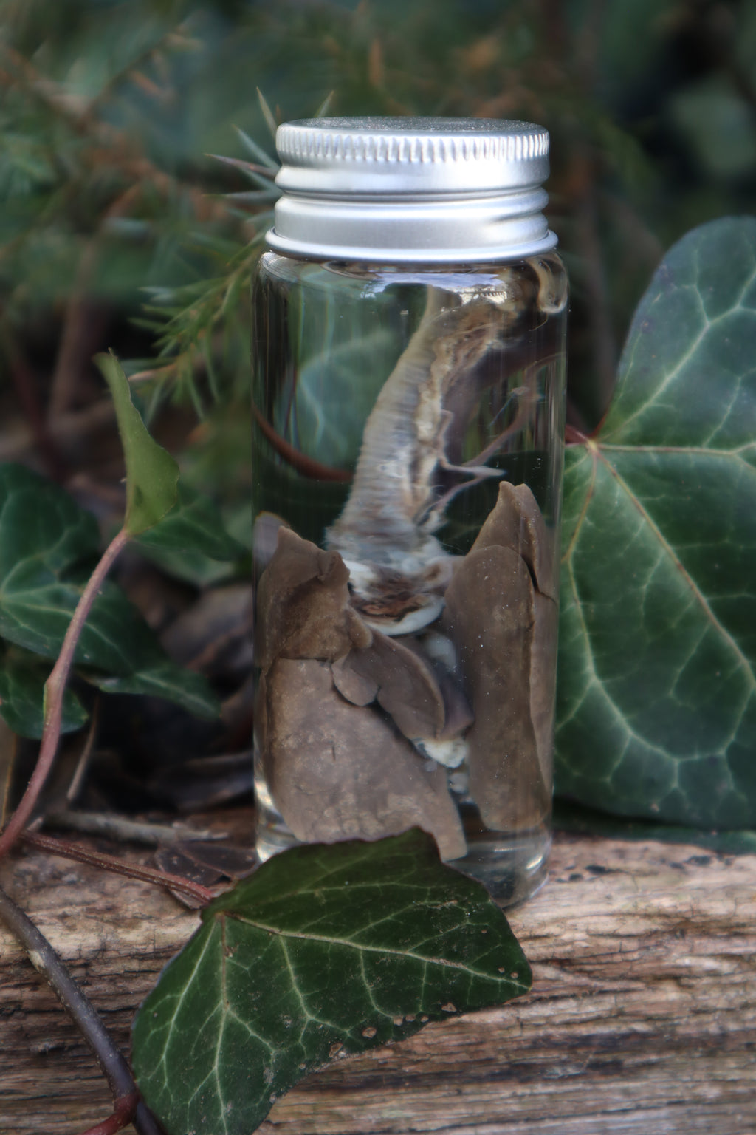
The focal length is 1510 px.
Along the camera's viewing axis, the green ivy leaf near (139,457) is 0.142 m out.
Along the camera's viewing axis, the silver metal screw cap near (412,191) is 0.130 m out.
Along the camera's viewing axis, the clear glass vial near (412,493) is 0.143 m out.
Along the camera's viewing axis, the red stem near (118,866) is 0.146 m out.
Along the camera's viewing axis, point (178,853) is 0.156 m out.
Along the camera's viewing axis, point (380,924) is 0.135 m out.
